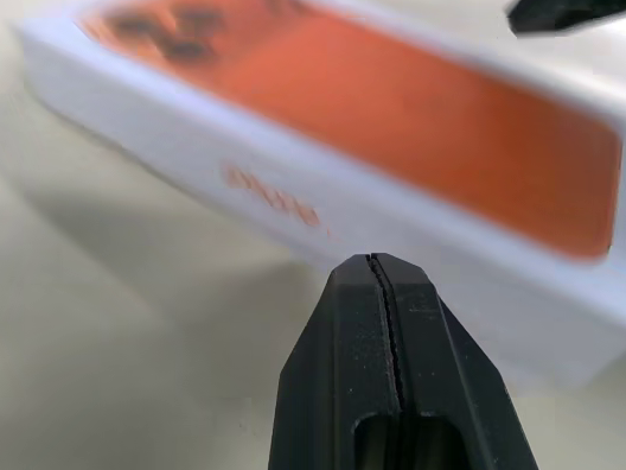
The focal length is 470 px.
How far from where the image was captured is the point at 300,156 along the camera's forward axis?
0.359 ft

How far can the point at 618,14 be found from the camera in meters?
0.134

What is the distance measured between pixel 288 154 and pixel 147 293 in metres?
0.058

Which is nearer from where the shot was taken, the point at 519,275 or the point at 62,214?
the point at 519,275

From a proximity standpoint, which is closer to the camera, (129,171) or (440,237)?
(440,237)

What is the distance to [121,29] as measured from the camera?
137 millimetres

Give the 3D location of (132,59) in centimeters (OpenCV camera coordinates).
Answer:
(-4.9, -4.7, 12.6)

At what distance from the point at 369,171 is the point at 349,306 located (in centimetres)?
4.6

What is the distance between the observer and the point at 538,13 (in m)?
0.141

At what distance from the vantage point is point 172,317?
129 mm

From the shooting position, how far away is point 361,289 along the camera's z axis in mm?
74

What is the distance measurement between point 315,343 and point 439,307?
19 mm

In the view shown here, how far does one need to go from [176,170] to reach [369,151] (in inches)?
2.49

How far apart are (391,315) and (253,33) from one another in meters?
0.106

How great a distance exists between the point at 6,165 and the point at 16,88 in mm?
36

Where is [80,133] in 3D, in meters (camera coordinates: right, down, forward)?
(-0.079, -0.035, 0.160)

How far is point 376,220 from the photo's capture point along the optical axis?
107 mm

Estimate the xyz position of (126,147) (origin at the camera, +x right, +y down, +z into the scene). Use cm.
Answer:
(-6.0, -2.8, 15.1)

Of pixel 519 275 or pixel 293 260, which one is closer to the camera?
pixel 519 275

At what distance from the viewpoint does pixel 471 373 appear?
2.45 inches

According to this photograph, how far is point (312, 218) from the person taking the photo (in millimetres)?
122
